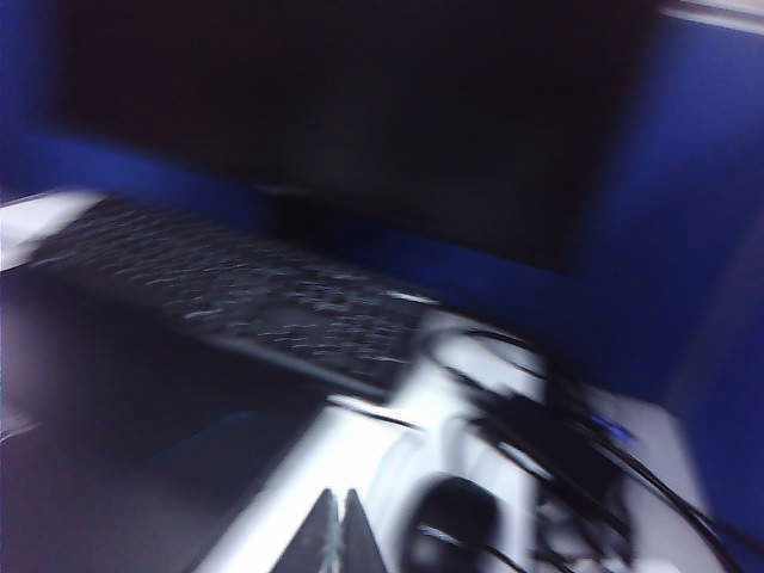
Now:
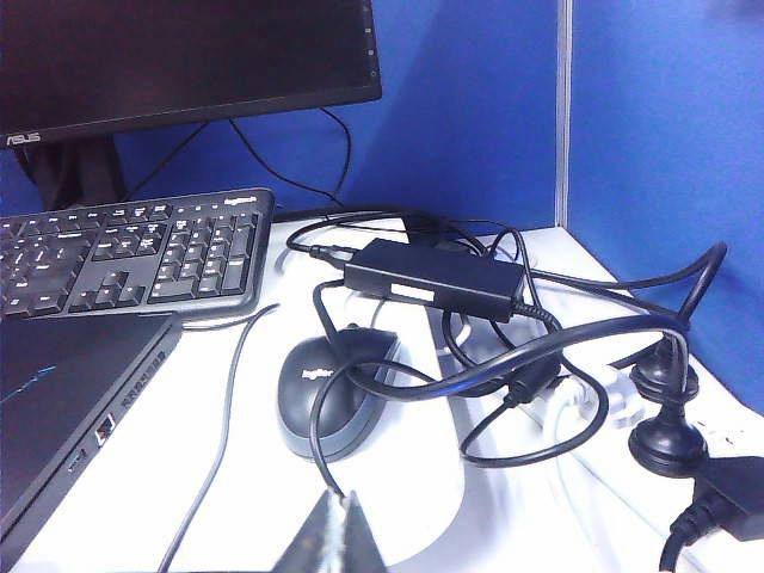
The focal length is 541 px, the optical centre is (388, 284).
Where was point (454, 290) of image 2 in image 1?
[560, 477]
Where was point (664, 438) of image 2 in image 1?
out of view
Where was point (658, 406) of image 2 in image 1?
out of view
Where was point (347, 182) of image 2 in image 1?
[495, 297]
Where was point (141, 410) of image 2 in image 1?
[290, 474]
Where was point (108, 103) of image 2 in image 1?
[341, 191]
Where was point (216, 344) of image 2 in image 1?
[353, 431]
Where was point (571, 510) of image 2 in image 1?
out of view
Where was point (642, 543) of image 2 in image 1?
out of view
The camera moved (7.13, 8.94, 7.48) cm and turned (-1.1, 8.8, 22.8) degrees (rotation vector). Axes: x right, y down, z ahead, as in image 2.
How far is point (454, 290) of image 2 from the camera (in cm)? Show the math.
Same point in image 1: (560, 477)
Lens distortion: small
Without the rotation = (560, 477) rotated by (1.1, -8.8, -22.8) degrees = (529, 396)
Parallax in y = 396 - 290 = 106 px
Pixels from centre = 396 - 284 = 112 px
Depth = (focal length × move down - pixels from centre × move ahead) / parallax = (541 × 8.94 - 112 × 7.48) / 106 = (4836.54 - 837.76) / 106 = 3998.78 / 106 = 37.7 cm
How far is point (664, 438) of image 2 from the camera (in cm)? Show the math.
Same point in image 1: out of view, so can't triangulate
Estimated depth ≈ 27.3 cm
